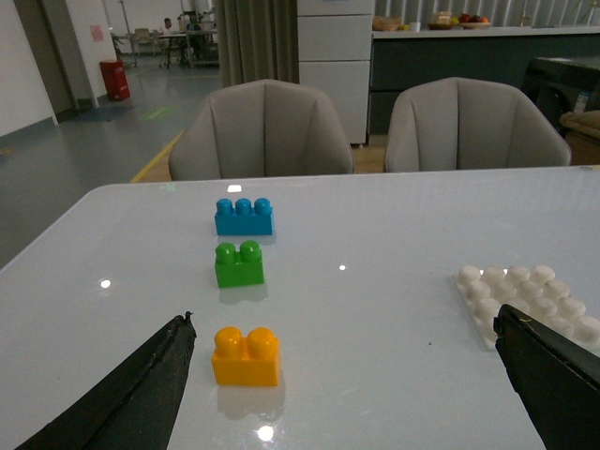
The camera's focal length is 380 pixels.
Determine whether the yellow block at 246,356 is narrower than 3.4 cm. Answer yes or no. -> No
